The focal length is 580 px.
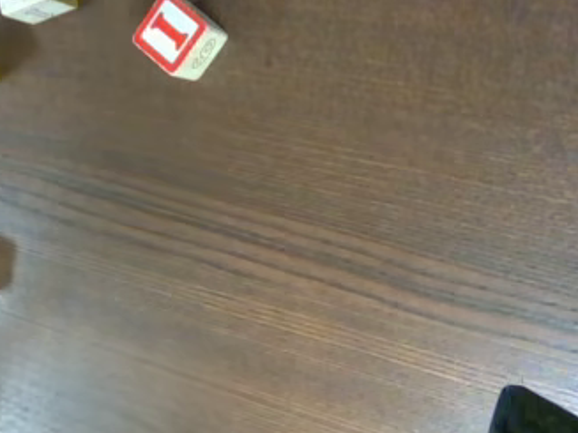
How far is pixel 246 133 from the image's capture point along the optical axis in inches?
11.85

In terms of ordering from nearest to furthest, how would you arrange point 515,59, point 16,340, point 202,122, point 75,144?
point 515,59, point 202,122, point 75,144, point 16,340

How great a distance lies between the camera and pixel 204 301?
0.319 metres

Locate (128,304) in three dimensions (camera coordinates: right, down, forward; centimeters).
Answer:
(-9.5, 5.2, 33.1)

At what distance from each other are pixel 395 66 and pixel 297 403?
182 mm

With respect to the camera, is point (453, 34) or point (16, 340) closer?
point (453, 34)

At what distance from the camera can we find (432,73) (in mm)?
277

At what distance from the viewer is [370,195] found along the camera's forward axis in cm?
29.0

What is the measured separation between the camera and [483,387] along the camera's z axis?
28.9 centimetres

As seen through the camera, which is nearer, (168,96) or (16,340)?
(168,96)

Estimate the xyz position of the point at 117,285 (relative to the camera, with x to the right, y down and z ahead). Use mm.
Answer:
(-102, 41, 331)

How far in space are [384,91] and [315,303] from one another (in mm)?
112

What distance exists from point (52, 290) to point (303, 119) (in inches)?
7.39

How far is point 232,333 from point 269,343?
22 mm

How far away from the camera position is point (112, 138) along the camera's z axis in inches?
12.59

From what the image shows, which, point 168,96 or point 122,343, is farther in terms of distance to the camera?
point 122,343

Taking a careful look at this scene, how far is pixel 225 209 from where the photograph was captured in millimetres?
309

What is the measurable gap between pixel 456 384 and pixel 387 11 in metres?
0.183

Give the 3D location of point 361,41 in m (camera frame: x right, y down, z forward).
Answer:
(0.034, -0.085, 0.282)

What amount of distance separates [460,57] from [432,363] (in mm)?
147

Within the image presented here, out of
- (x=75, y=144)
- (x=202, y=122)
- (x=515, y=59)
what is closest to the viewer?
(x=515, y=59)

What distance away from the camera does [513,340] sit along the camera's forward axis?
283mm

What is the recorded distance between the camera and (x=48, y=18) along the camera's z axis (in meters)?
0.316
